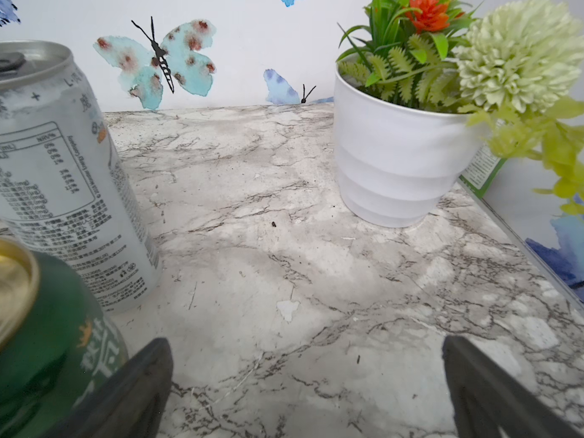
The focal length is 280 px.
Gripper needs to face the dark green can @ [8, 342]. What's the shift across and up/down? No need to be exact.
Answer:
3 in to the left, 1 in up.
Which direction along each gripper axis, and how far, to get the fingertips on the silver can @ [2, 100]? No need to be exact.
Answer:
4 in to the left, 3 in up, 2 in forward.
